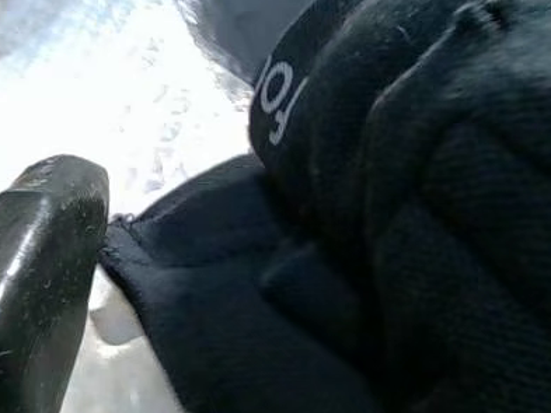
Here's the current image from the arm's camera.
1. Straight-line distance, the spot at (x=234, y=206) to the spot at (x=133, y=325), in cm? Roughly is fine.
Approximately 3cm
2. Quick one: depth of the spot at (x=63, y=392), in cm? Roughly is fine.
Approximately 8cm
3. Report the depth value at the spot at (x=241, y=219). Measure in cm. Roughly is fine.
Approximately 10cm
